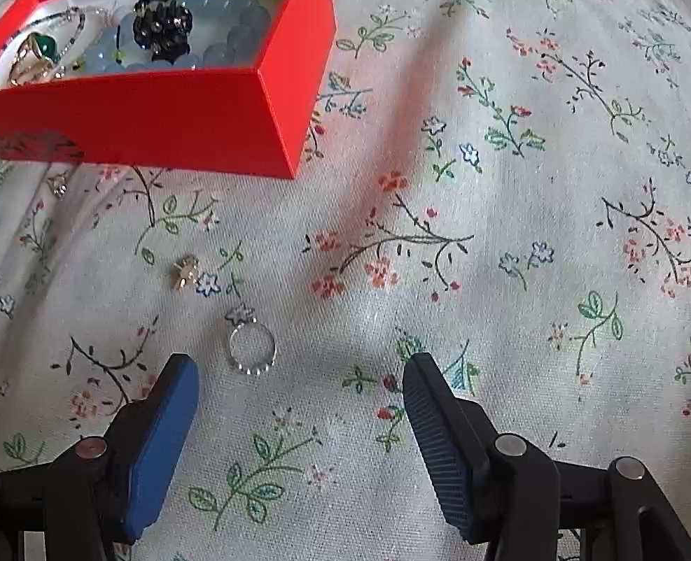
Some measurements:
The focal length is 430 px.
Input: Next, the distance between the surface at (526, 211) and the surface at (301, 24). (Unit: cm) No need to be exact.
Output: 11
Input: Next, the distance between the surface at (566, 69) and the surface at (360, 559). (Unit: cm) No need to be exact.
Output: 23
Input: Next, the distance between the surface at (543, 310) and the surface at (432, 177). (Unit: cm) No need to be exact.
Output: 6
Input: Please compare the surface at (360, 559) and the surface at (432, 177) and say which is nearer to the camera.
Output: surface at (360, 559)
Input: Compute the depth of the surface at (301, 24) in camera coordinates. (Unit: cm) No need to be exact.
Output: 13
